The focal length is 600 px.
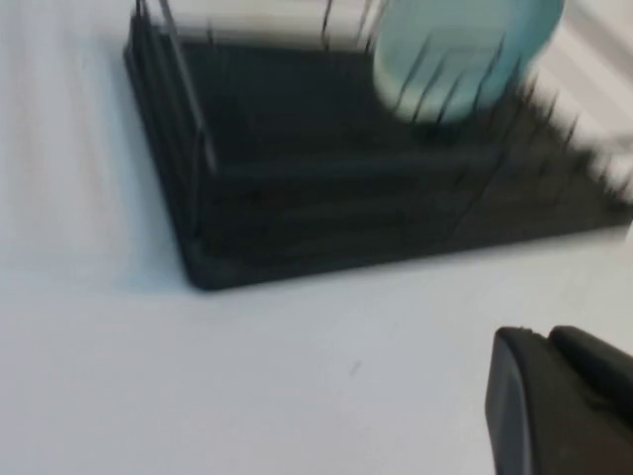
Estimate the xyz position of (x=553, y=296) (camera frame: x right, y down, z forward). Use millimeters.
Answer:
(195, 41, 484)

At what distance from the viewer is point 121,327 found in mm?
398

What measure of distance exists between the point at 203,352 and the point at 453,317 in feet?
0.614

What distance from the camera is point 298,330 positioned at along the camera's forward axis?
419mm

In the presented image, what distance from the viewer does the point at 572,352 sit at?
102 mm

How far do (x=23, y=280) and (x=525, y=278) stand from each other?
378mm

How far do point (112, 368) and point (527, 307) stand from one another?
309 millimetres

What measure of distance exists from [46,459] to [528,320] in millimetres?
344

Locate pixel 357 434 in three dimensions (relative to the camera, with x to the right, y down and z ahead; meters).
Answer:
(0.030, 0.118, 0.375)

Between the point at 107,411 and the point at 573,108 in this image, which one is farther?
the point at 573,108

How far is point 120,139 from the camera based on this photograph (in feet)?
1.680

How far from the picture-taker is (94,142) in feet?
1.653

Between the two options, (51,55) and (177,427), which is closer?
(177,427)

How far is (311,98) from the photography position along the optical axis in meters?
0.580

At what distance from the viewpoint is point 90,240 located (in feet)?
1.437

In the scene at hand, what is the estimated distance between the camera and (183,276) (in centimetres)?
43.3
